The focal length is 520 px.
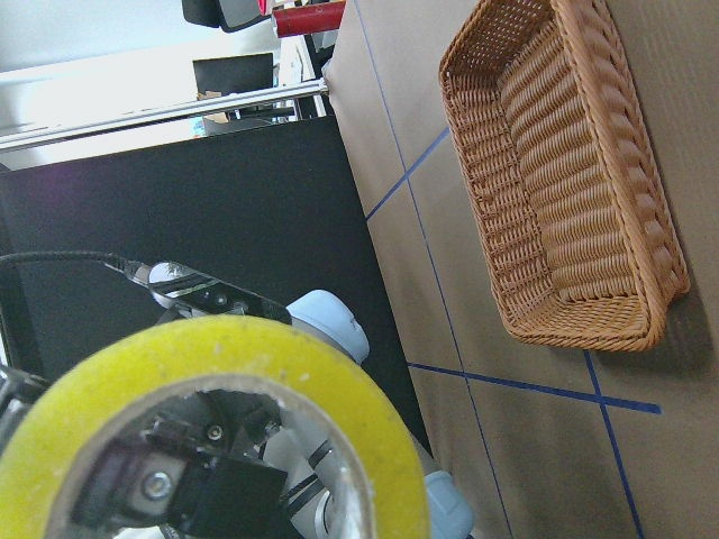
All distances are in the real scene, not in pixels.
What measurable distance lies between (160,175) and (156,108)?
16.7 centimetres

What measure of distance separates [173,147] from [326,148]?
39.9 centimetres

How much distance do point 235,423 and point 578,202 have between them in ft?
1.327

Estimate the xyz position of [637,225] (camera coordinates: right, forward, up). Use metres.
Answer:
(0.212, 0.397, 0.033)

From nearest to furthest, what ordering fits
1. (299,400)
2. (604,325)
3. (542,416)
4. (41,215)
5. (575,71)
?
(299,400) → (575,71) → (604,325) → (542,416) → (41,215)

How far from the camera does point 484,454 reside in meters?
0.992

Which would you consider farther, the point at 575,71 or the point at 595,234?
the point at 595,234

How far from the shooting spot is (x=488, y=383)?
2.912 feet

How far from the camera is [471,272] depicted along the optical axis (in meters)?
0.840

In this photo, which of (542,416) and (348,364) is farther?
(542,416)

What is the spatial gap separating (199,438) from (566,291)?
46.6 cm

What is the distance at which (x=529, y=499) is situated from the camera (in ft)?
2.773

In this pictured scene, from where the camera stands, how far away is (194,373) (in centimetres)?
15.3

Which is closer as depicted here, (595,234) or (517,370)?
(595,234)

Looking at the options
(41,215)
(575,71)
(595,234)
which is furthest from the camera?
(41,215)

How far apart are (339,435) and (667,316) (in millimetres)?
408

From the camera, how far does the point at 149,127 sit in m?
1.424

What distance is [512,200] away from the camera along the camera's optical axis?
1.995 ft

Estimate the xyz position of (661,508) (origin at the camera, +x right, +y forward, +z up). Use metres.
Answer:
(0.311, 0.536, -0.250)

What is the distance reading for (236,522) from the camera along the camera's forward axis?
22.0 cm

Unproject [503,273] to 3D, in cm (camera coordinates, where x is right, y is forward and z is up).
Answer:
(16.8, 60.9, -0.7)

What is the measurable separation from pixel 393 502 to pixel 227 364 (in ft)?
0.237

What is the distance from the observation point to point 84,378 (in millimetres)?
153
